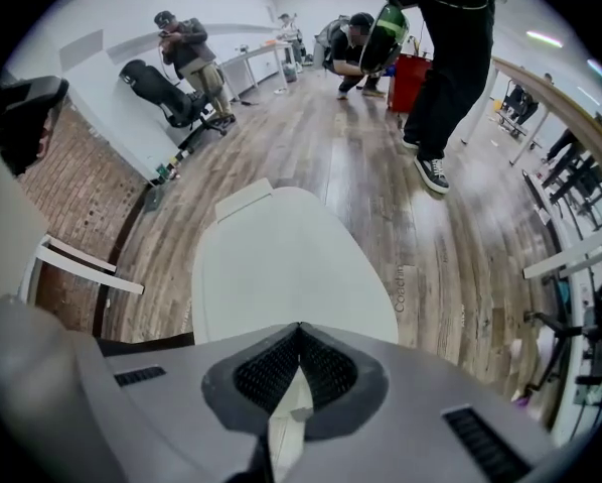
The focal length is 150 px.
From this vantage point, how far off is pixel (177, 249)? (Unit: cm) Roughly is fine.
approx. 75 centimeters
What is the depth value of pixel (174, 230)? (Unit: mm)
approx. 833 millimeters
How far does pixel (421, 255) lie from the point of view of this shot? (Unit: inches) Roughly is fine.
approx. 20 inches
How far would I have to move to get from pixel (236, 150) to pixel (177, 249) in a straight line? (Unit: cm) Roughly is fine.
approx. 88 centimeters
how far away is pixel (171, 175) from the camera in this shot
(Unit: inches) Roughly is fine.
approx. 46 inches
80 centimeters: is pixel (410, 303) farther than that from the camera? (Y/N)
N
